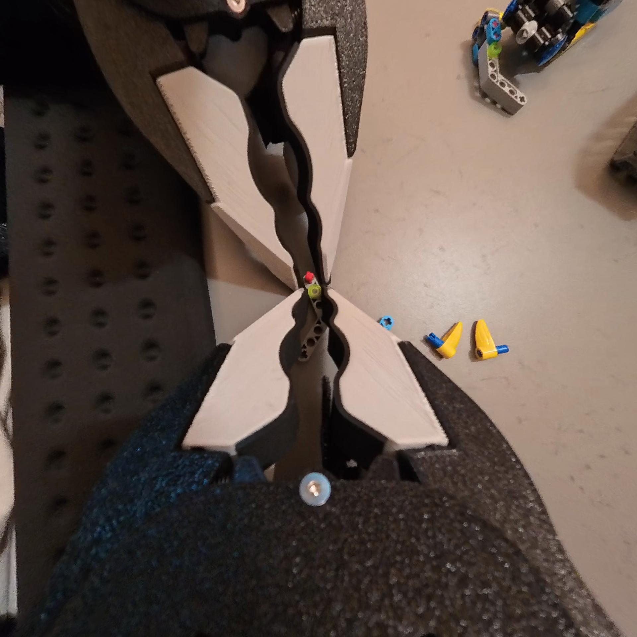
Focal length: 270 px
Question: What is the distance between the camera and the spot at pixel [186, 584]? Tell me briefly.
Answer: Estimated at 4.1 centimeters.

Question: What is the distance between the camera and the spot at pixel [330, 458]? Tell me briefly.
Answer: Estimated at 14.7 centimeters.

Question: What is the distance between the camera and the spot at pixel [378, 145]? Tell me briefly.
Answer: Estimated at 17.7 centimeters.

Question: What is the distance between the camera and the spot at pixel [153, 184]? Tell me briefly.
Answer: Estimated at 14.9 centimeters.

